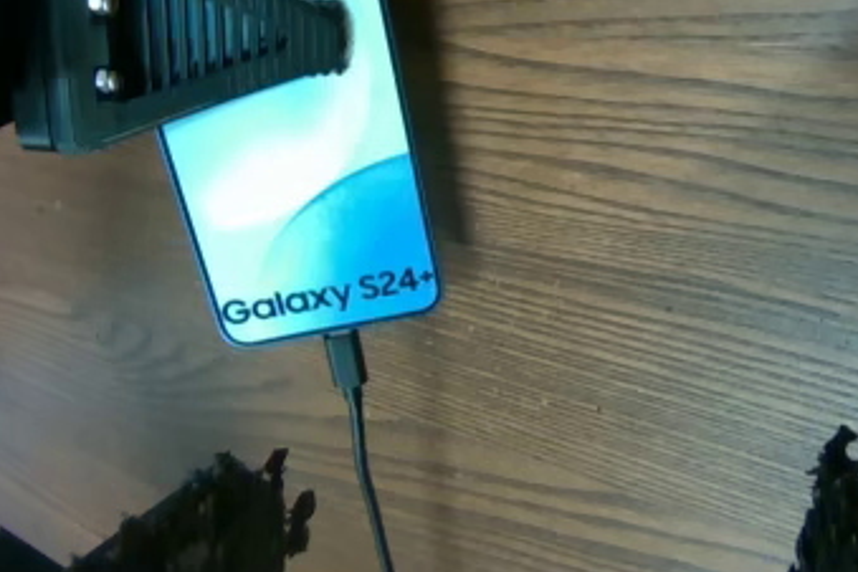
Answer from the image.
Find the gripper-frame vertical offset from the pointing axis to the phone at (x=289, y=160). down by 0.9 inches
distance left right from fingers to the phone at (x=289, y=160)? left by 3.2 inches
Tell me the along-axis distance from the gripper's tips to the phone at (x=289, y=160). 6.5 inches
